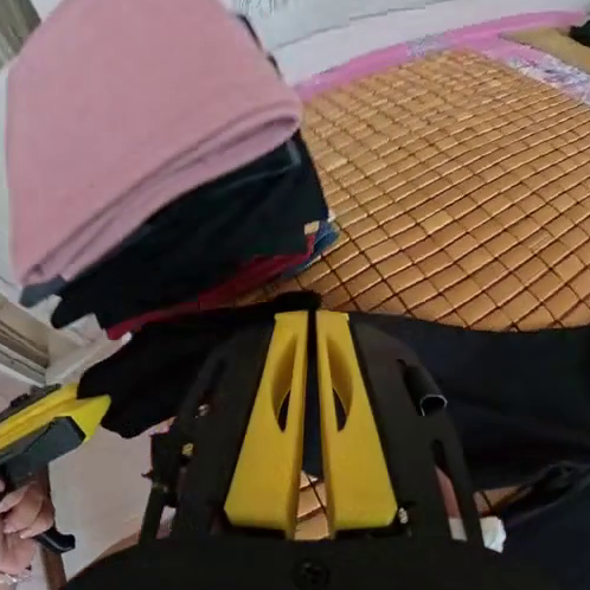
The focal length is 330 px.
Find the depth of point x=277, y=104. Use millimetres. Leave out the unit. 201
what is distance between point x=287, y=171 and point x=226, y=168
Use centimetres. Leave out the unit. 5.6
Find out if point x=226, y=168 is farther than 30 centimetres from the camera nope
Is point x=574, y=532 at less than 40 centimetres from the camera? yep
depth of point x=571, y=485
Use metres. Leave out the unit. 0.172
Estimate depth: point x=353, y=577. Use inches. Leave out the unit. 1.6
